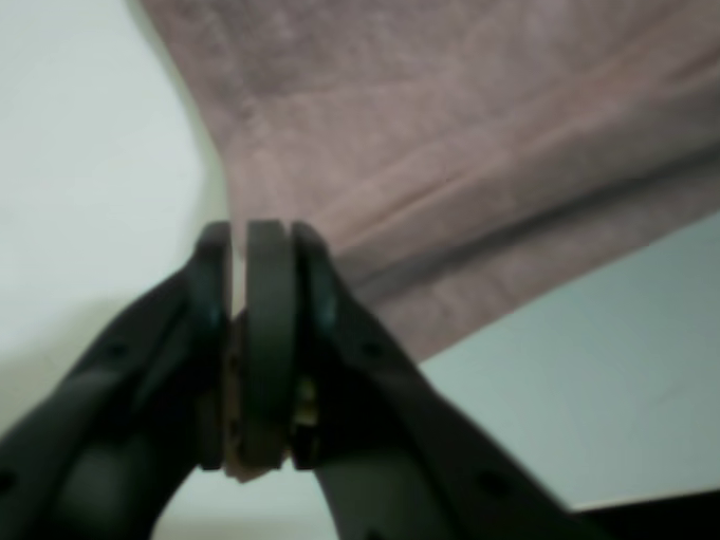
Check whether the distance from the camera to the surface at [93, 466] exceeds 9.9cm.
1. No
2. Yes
1
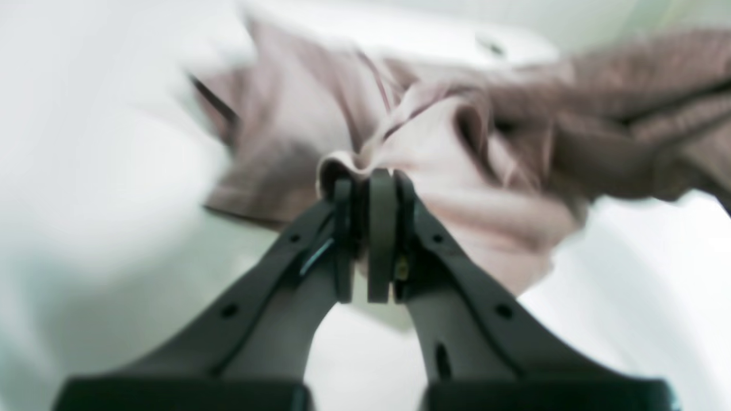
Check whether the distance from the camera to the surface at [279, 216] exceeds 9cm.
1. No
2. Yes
2
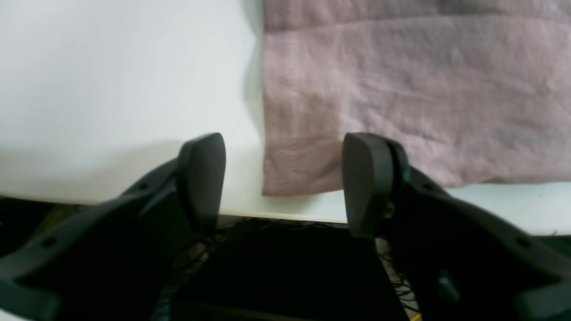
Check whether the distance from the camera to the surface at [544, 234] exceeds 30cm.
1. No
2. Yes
1
